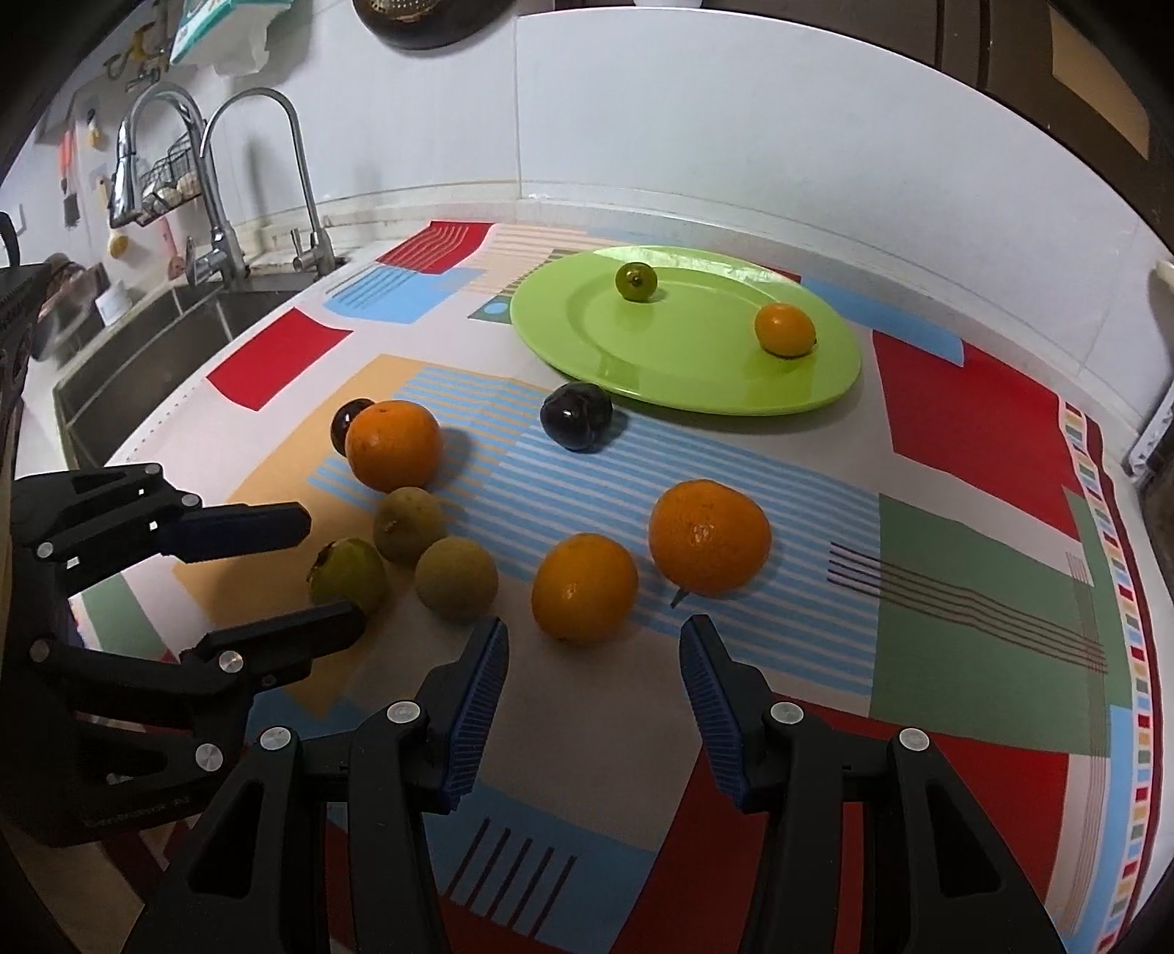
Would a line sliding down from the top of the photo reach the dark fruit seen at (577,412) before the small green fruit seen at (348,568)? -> yes
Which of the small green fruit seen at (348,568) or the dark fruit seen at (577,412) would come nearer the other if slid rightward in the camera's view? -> the small green fruit
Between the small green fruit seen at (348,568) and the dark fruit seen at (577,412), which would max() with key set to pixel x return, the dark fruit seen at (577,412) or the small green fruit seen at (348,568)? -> the dark fruit
